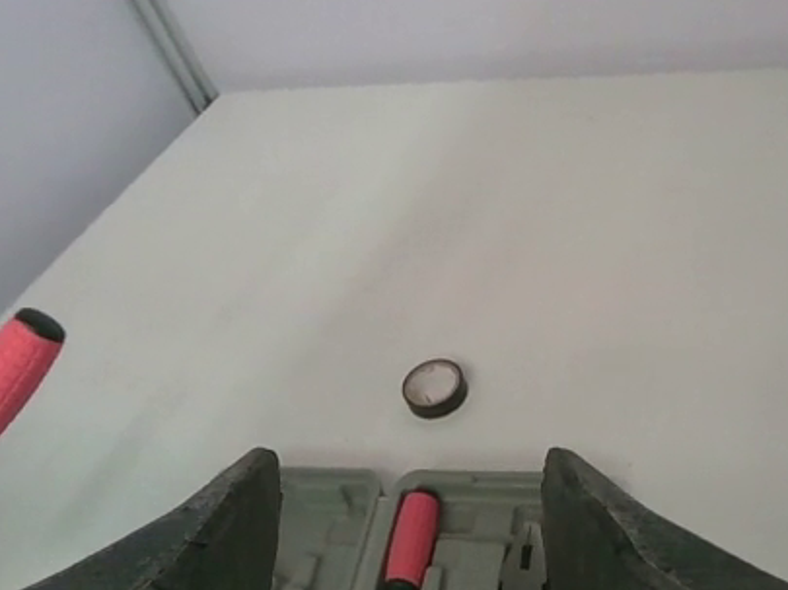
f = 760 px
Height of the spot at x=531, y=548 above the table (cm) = 2
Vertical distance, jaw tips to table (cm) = 26
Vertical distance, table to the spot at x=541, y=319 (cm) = 0
